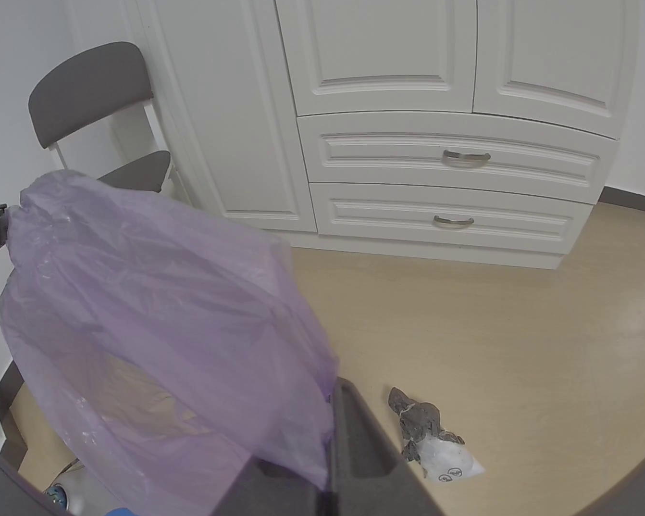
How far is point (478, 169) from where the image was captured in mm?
511

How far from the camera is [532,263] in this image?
64.0cm

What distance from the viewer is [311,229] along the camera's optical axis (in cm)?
79.5

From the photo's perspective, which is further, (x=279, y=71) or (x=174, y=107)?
(x=174, y=107)

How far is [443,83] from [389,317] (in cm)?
55.8

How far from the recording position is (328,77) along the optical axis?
46.7 centimetres

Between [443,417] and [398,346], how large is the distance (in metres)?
0.191

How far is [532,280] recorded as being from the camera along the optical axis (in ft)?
2.049

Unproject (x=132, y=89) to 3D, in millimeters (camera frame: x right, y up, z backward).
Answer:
(-529, 464, -498)

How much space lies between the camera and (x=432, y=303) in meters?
0.639

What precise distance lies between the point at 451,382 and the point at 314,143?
64.5 cm

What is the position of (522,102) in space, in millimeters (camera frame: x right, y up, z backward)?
(418, 321, -377)

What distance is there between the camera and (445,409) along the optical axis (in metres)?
0.442

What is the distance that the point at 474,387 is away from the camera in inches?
18.16

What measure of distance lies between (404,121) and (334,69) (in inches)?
7.44

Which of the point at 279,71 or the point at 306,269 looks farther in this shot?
the point at 306,269

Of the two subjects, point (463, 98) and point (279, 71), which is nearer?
point (463, 98)

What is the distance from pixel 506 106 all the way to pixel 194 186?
92.8 centimetres

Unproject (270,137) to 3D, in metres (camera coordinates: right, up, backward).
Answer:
(-0.134, 0.313, -0.604)

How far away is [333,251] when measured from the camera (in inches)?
33.29

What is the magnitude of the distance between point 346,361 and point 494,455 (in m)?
0.379
